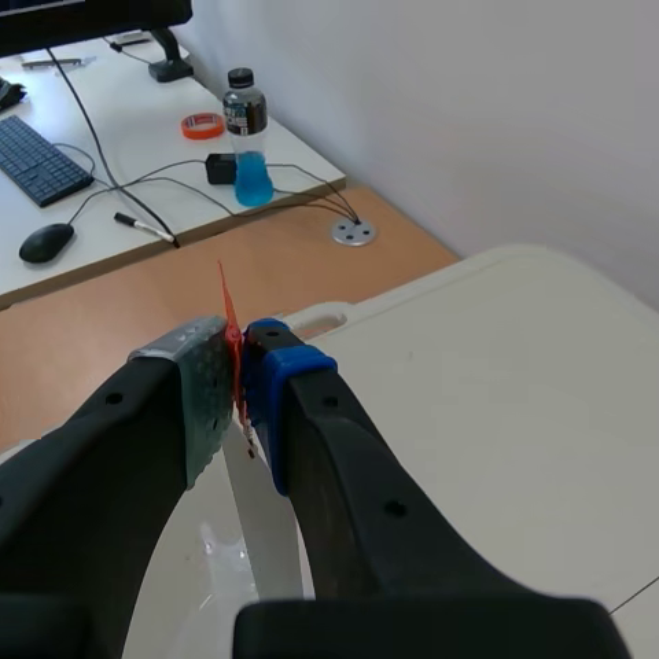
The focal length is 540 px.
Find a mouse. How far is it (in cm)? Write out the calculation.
Location: (43, 243)
Endpoints: (27, 261), (64, 224)
Span in pixels = sqrt((64 - 27)^2 + (261 - 224)^2) = 52 px
Actual span ≈ 9.0 cm
Depth = focal length * actual span / span in pixels = 540 * 9.0 / 52 = 93.5 cm
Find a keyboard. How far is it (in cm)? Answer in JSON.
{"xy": [43, 172], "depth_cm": 105.2}
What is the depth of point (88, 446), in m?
0.076
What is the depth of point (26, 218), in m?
0.965
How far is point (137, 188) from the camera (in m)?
1.014
